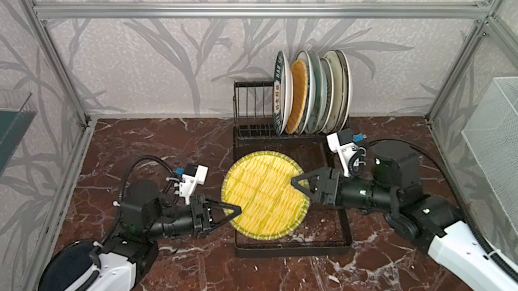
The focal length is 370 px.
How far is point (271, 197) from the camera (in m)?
0.750
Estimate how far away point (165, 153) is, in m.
1.161
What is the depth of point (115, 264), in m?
0.584
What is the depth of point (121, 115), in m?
1.277
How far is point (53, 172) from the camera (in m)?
1.115
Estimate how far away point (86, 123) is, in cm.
126.5
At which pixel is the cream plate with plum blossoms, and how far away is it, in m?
(342, 79), 0.792 m
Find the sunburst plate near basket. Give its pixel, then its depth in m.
(332, 54), 0.848 m
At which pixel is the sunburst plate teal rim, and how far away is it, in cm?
(343, 59), 81.2 cm
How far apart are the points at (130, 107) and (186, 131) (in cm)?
22.4
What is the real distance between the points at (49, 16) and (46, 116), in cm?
28.7
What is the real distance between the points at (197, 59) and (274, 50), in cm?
23.5
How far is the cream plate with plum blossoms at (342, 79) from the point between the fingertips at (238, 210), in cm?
35.9
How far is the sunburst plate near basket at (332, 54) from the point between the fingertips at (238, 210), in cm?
41.9
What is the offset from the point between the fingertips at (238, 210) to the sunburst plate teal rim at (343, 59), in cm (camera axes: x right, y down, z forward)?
23.1, -32.3, 6.9
